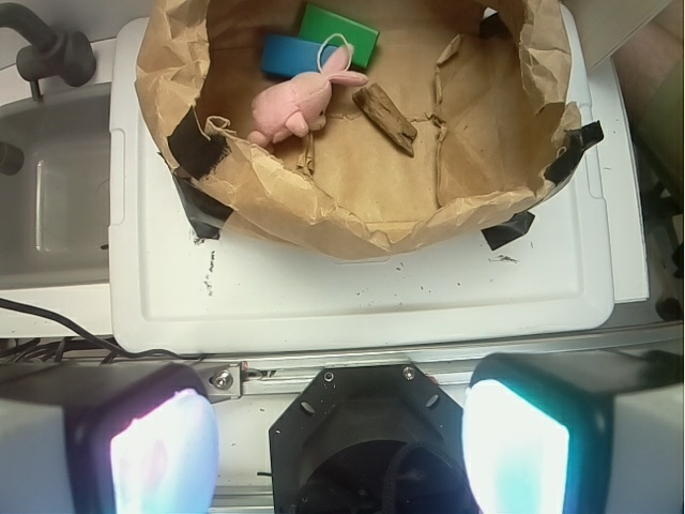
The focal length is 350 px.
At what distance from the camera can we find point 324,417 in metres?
0.252

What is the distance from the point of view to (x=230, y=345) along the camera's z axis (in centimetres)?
28.2

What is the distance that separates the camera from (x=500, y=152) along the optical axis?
0.920ft

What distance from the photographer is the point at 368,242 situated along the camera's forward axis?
0.157m

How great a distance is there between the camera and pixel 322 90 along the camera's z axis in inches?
9.95

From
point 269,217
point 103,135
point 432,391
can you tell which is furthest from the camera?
point 103,135

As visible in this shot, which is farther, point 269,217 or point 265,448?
point 265,448

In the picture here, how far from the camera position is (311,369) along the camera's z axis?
0.280 meters

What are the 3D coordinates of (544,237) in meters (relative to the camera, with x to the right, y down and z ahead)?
(0.180, -0.021, 0.283)

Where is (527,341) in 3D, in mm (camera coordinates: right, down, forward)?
(163, 64, 279)

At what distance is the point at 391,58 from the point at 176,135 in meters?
0.209

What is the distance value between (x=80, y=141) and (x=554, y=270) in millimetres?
437

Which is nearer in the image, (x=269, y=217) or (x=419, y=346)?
(x=269, y=217)

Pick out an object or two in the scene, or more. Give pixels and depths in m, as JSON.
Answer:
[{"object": "chip", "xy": [385, 119], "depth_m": 0.277}, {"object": "white bench", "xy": [353, 293], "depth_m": 0.283}]

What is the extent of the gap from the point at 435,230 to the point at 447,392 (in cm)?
17.2

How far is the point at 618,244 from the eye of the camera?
0.923 feet

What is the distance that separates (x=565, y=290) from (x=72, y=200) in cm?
44.2

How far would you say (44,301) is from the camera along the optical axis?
0.308 meters
